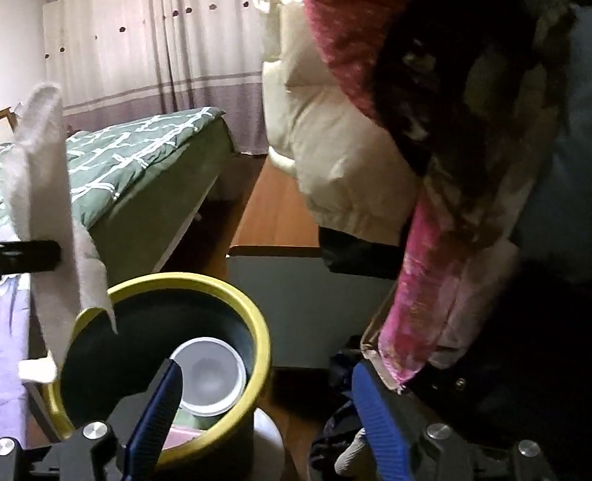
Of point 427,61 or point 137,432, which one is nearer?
point 137,432

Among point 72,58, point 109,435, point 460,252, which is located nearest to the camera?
point 109,435

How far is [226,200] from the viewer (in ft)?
7.333

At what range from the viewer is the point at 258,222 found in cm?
72.2

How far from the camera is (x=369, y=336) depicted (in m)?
0.324

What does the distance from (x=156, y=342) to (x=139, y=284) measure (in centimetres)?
7.9

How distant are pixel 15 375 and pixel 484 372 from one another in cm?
35.6

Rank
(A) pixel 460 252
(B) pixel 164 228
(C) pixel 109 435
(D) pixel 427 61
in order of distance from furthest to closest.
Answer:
(B) pixel 164 228 > (A) pixel 460 252 > (D) pixel 427 61 > (C) pixel 109 435

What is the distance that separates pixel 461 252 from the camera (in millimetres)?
172

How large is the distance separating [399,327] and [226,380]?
236 mm

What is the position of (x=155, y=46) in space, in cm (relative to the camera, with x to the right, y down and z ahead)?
(-119.0, -179.7, 240.5)

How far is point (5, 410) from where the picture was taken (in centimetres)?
14.8

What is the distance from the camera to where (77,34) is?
2.230m

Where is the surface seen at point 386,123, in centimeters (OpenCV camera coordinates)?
(5.2, -6.7, 17.6)

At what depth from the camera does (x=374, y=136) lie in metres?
0.226

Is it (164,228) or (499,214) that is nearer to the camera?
(499,214)

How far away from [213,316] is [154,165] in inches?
41.39

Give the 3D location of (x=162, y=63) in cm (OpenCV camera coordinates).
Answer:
(-113.7, -163.4, 249.0)

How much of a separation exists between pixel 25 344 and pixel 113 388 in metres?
0.145

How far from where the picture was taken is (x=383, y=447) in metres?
0.076

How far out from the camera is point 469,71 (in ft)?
0.445

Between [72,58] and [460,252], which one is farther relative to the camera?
[72,58]

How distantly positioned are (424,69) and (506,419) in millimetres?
215
